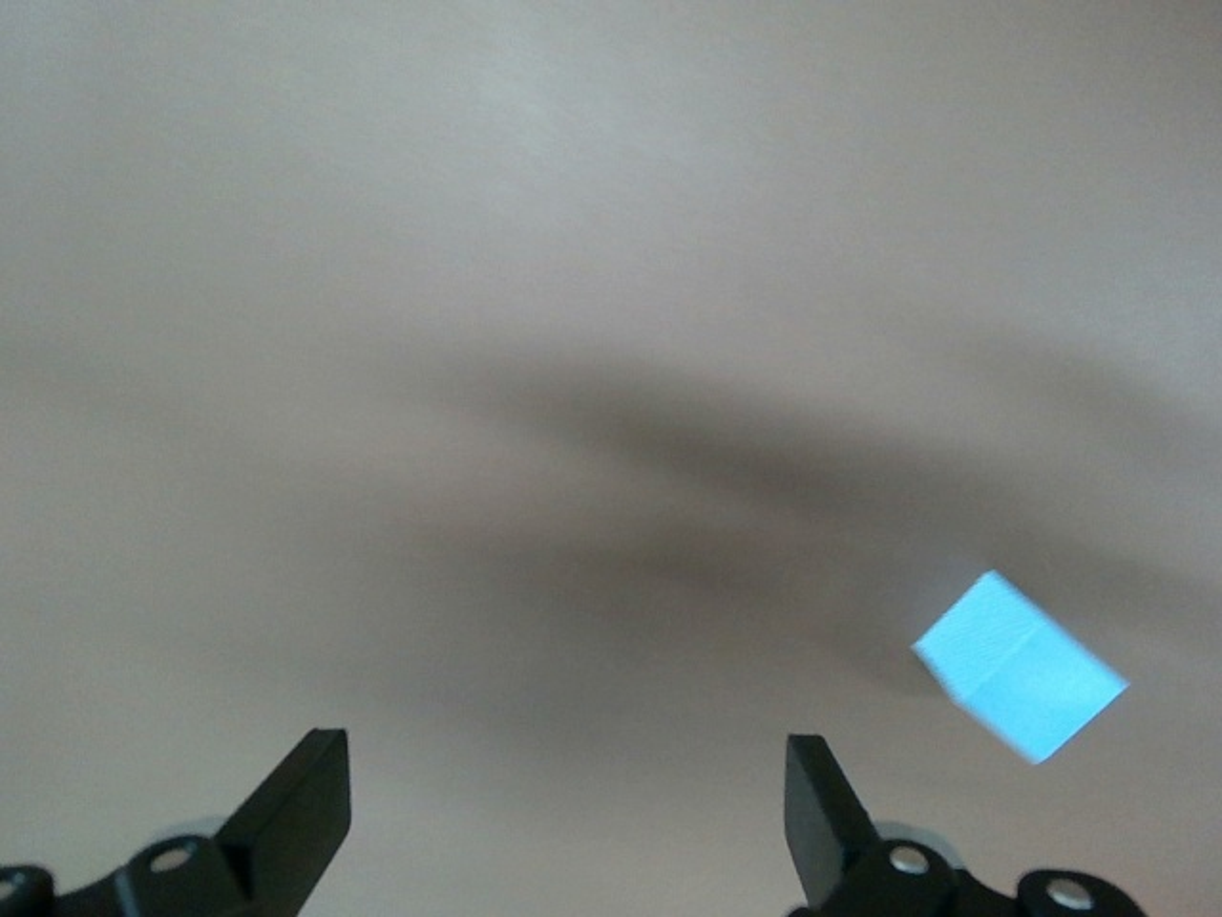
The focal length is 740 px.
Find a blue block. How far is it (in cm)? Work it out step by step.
Position in the image: (1007, 663)
Edge pixels: (976, 717), (1055, 624)
Apparent span = √((1055 - 976)² + (717 - 624)²) = 122 px
Real span ≈ 6.1 cm
Depth = focal length · real span / apparent span = 740 · 6.1 / 122 = 37.0 cm
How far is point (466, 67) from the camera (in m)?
0.338
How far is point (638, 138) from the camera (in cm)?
34.7
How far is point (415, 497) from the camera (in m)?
0.399
